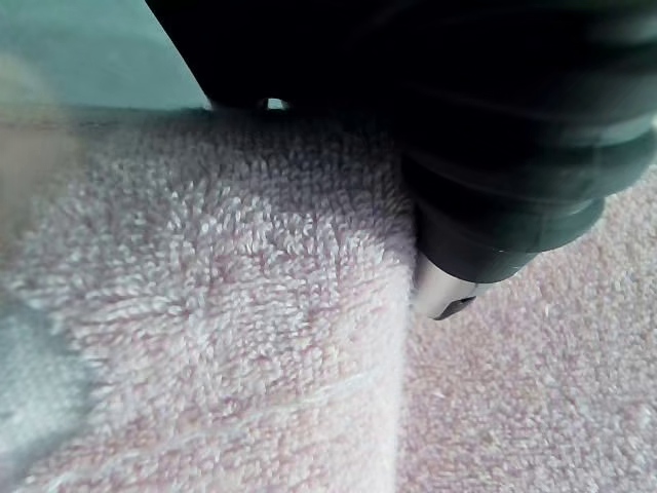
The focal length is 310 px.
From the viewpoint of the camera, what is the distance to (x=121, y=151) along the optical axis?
3.49 inches

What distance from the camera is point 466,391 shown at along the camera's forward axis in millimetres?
103

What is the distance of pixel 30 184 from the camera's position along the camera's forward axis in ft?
0.276

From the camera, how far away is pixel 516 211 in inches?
2.77

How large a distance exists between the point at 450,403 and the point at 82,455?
0.110 metres

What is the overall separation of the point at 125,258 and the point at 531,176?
10.3cm

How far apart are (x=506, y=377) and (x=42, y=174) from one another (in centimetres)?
15.3

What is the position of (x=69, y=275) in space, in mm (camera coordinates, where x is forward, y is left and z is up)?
(84, 74, -5)

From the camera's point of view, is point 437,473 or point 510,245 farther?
point 437,473

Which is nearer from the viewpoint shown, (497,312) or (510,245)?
(510,245)

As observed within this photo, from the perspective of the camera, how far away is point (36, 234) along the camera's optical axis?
0.274 feet

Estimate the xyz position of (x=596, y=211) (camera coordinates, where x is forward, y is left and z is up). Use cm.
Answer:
(7.6, -6.3, 1.1)

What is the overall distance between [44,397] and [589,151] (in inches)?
5.59

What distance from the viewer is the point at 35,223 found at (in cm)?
8.4

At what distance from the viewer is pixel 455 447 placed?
0.101 m

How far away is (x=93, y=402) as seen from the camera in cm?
8.5

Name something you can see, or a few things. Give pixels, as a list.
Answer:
- cloth (236, 338)
